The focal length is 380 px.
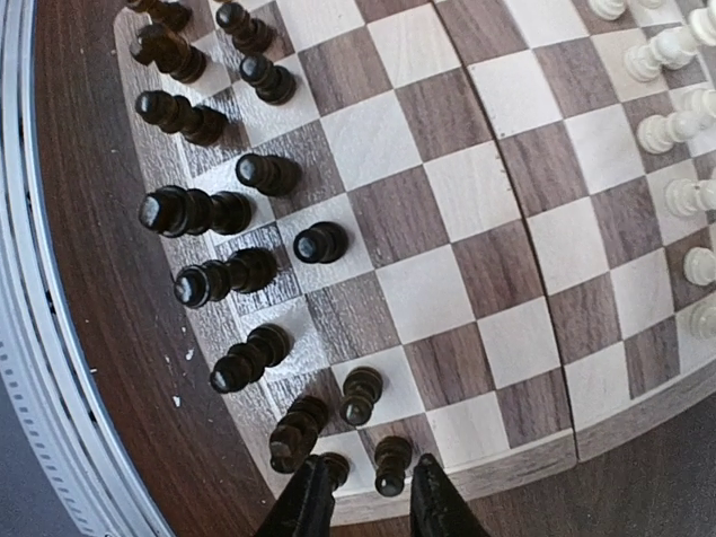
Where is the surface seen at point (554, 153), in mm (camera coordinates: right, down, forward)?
(73, -43, 126)

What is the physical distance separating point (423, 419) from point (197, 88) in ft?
0.551

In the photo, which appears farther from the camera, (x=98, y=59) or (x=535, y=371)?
(x=98, y=59)

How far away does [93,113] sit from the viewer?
17.9cm

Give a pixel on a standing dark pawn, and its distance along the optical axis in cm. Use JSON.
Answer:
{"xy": [390, 464], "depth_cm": 13.4}

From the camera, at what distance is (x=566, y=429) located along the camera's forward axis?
138 mm

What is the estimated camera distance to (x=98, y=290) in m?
0.192

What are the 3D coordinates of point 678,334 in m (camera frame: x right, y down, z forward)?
(0.140, 0.029, 0.126)

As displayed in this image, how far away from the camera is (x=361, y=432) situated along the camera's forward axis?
5.94 inches

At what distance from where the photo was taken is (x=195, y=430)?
0.193 meters

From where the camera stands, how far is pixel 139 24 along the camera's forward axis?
14.3 centimetres

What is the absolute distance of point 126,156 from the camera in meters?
0.178

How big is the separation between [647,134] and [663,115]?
0.75 inches

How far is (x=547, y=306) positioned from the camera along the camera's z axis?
0.133 metres

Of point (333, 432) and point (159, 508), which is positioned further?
point (159, 508)

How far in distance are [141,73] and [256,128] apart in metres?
0.072

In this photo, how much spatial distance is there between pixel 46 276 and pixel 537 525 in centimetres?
34.4
